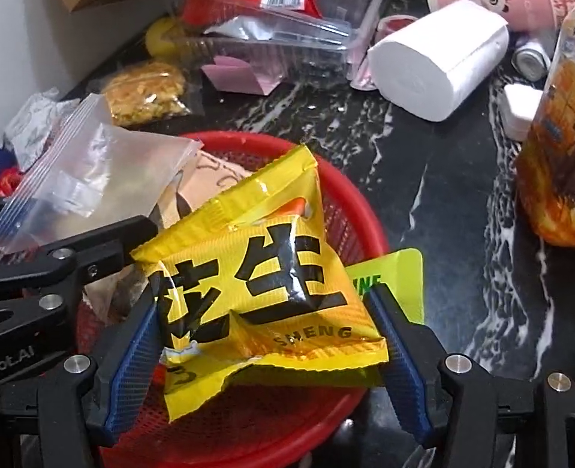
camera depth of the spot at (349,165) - 10 in
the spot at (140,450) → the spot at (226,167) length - 5 in
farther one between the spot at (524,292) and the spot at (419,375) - the spot at (524,292)
